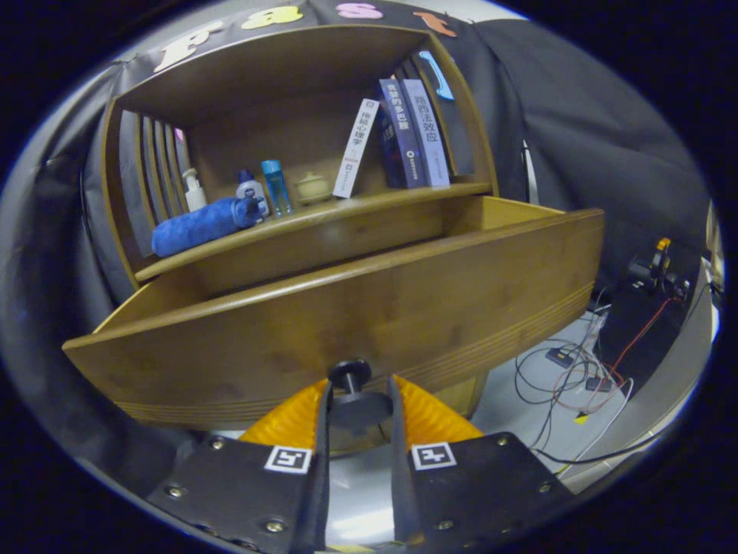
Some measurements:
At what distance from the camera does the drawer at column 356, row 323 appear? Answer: Estimated at 13.4 centimetres.
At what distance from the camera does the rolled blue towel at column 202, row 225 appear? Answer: Estimated at 29.3 centimetres.
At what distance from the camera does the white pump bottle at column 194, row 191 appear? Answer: Estimated at 41.5 centimetres.
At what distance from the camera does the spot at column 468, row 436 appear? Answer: Estimated at 7.3 centimetres.
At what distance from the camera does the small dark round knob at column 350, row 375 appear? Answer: Estimated at 13.8 centimetres.
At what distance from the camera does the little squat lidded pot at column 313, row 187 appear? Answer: Estimated at 47.8 centimetres.
